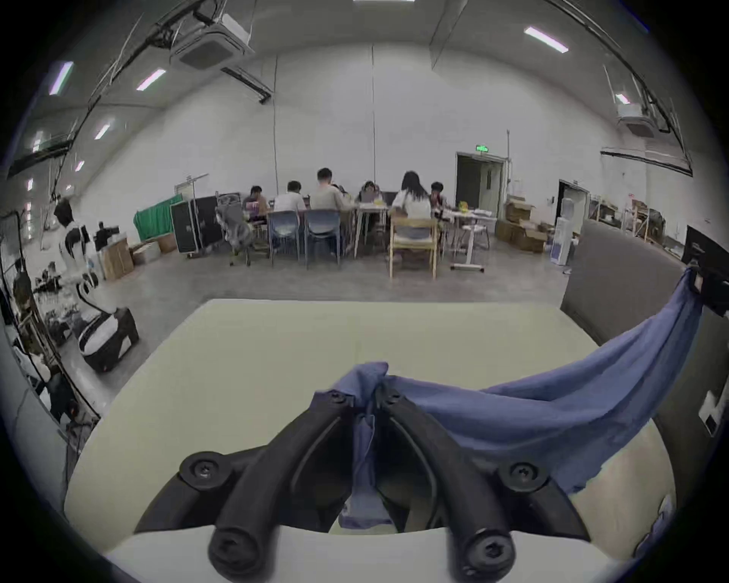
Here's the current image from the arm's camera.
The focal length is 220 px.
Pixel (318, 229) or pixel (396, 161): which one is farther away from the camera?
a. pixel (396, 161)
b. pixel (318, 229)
a.
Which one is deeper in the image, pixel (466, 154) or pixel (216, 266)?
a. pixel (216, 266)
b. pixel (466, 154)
b.
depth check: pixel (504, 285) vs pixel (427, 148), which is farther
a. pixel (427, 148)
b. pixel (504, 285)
a.
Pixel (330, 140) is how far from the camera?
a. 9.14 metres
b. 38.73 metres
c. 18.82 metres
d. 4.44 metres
d.
